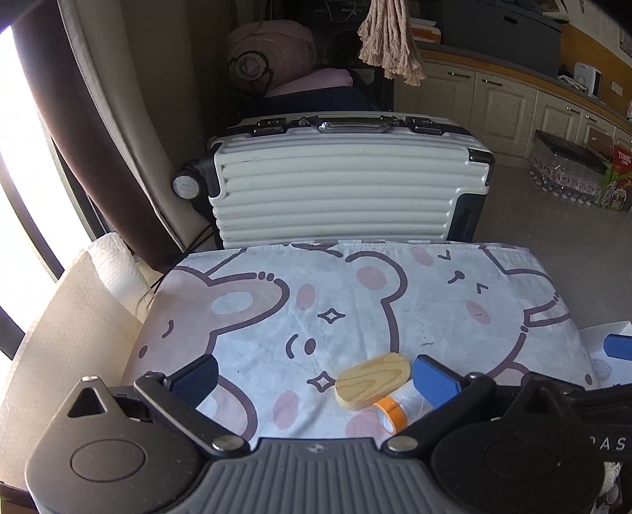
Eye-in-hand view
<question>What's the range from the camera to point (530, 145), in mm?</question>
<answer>1043 mm</answer>
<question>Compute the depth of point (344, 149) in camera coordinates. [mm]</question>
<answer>397 mm</answer>
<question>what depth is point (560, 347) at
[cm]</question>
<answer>33.2 cm</answer>
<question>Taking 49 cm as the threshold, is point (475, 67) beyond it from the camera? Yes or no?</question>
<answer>yes</answer>
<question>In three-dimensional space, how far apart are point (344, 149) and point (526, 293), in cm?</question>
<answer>38.3 cm</answer>
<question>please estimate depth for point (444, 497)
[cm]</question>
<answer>4.2 cm</answer>
